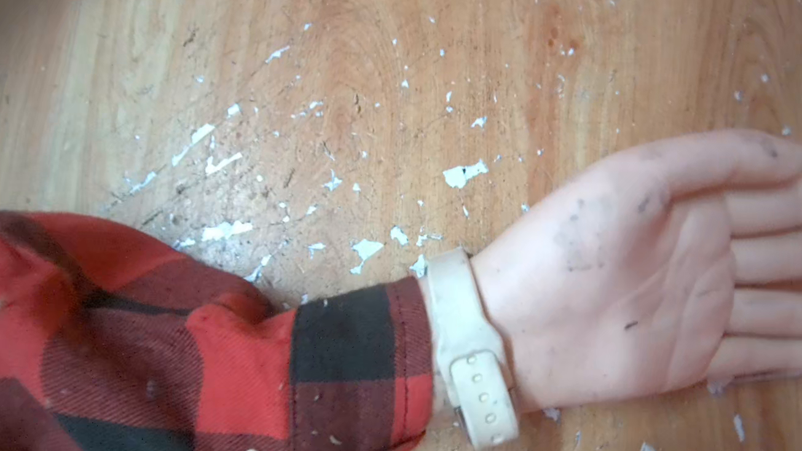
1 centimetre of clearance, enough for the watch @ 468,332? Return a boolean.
False
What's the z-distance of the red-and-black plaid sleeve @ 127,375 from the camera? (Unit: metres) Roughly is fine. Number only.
0.11
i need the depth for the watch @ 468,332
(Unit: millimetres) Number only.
125
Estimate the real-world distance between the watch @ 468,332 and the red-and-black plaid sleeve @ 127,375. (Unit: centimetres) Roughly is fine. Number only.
9
